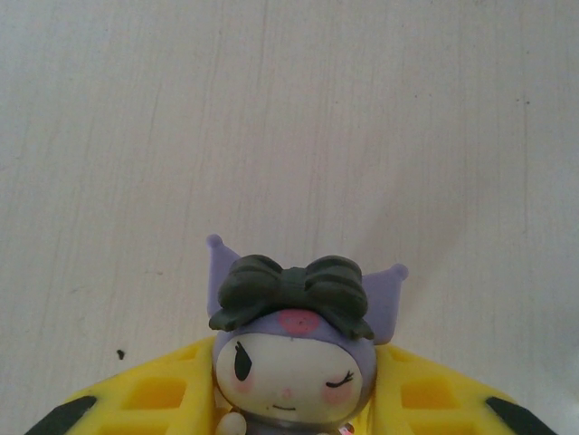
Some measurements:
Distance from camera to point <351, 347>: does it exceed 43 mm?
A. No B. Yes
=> B. Yes
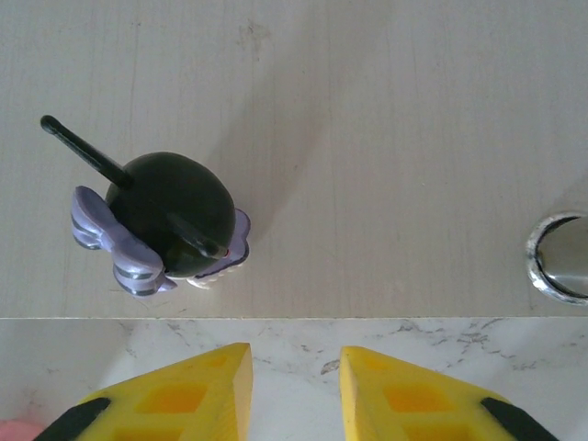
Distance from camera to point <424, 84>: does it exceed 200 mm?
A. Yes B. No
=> B. No
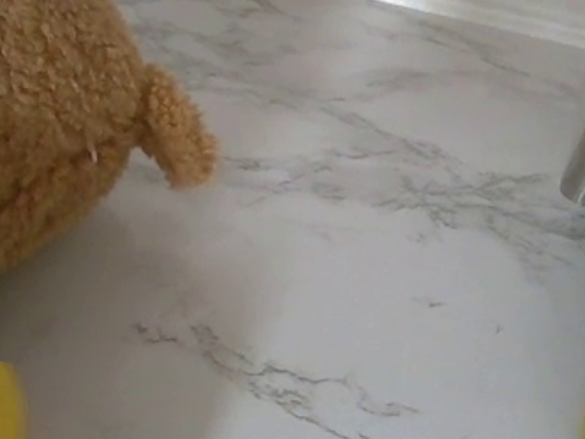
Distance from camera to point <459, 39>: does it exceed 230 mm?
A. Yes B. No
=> A. Yes
